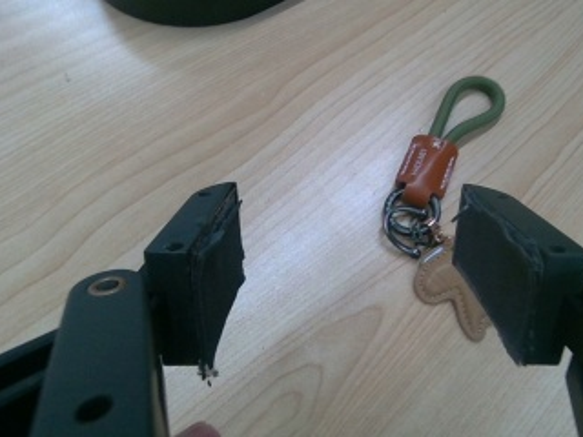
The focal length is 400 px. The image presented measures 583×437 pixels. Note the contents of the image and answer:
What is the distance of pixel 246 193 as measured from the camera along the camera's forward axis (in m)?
0.204

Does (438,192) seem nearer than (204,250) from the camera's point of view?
No

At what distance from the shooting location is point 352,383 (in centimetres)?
16.5

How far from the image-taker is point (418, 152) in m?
0.202

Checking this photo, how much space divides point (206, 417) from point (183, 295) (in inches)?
4.16

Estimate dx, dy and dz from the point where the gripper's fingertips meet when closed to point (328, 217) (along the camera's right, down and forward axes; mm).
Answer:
(5, 4, 91)

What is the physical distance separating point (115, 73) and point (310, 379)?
0.201m

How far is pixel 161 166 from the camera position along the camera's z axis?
0.211m

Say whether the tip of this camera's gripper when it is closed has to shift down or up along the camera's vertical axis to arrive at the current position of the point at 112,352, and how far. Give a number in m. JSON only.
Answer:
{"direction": "down", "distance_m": 0.024}

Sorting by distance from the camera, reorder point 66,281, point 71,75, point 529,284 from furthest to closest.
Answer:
point 71,75, point 66,281, point 529,284

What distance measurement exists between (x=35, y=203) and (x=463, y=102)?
23.8 centimetres

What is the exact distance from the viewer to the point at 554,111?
0.227 m

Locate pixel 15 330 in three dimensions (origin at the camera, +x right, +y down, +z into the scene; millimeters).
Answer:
(-116, 48, 177)

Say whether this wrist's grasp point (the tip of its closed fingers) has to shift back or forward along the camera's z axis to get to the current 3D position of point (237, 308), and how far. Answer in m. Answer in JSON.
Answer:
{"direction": "forward", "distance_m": 0.072}

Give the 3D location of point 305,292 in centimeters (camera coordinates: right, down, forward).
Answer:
(0.7, 3.4, 18.2)

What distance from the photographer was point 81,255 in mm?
191

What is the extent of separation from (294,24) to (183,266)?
226 millimetres

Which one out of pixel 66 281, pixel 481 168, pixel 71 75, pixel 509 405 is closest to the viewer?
pixel 509 405

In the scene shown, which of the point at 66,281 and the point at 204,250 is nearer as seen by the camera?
the point at 204,250

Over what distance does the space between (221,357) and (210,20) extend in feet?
0.662

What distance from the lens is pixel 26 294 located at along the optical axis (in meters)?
0.183

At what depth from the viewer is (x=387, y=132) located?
220mm

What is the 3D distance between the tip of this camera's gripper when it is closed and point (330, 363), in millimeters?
91

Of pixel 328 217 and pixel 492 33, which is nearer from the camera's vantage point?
pixel 328 217

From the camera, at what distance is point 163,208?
0.658 feet

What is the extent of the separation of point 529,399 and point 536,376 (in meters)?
0.011

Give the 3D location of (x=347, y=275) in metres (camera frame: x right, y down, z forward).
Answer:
(0.026, 0.027, 0.185)
